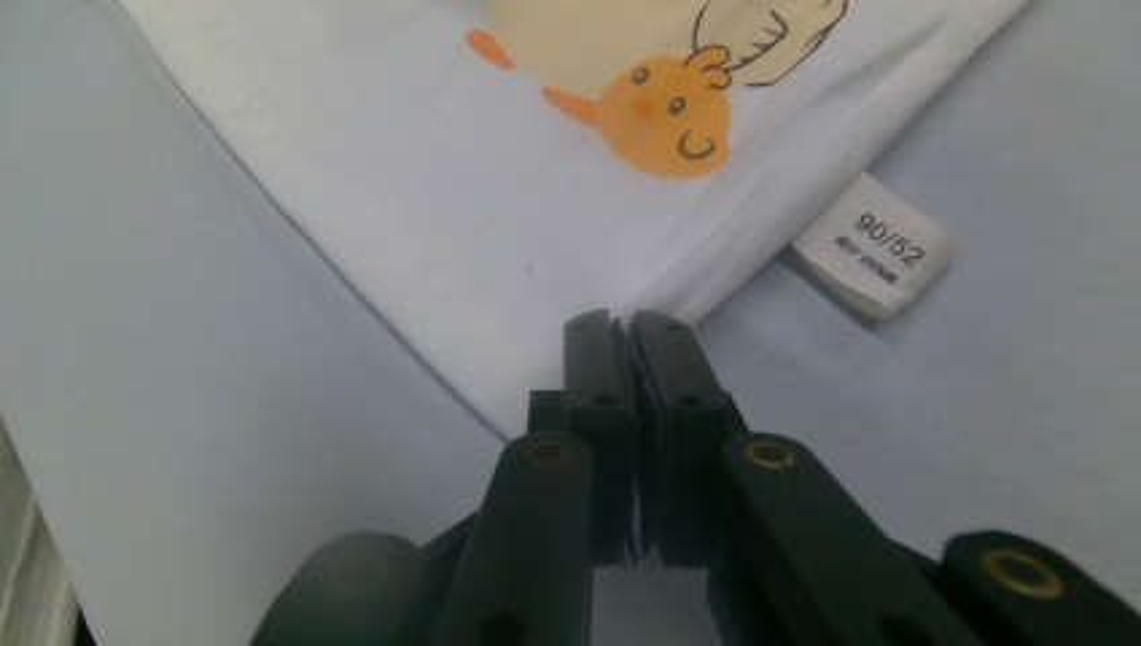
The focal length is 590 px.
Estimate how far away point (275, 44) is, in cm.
16.4
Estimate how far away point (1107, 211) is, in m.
0.11
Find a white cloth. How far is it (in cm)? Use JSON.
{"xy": [485, 219], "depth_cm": 13.1}
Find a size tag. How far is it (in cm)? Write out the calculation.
Location: (873, 246)
Endpoints: (832, 204), (920, 292)
Size in the image = sqrt((920 - 832)^2 + (292 - 204)^2) = 124 px
True size: about 2.3 cm
Depth = focal length * true size / size in the image = 590 * 2.3 / 124 = 10.9 cm
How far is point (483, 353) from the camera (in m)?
0.10
